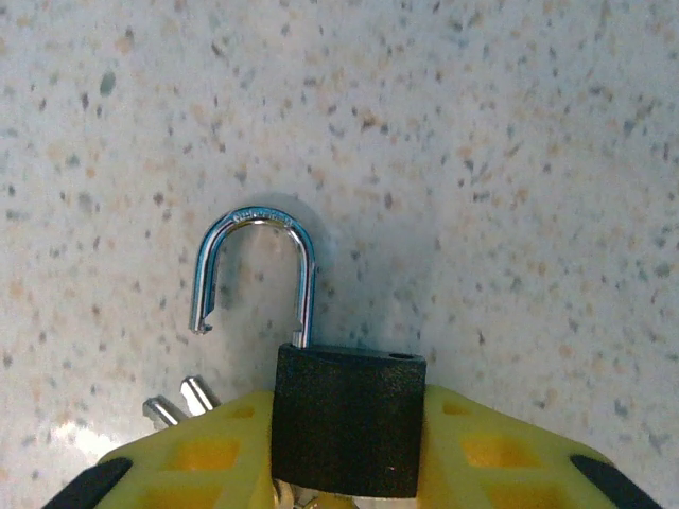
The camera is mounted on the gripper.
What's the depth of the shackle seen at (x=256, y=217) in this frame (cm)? Approximately 9.2 centimetres.
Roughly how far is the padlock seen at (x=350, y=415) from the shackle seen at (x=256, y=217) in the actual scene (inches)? The distance is about 1.8 inches.
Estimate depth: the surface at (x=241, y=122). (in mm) The surface at (x=241, y=122) sits about 98 millimetres away.
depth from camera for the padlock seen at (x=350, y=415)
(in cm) It's roughly 8.4 centimetres from the lens.
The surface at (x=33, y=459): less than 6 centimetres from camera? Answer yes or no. no
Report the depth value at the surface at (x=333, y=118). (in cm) Roughly 9.8 centimetres.
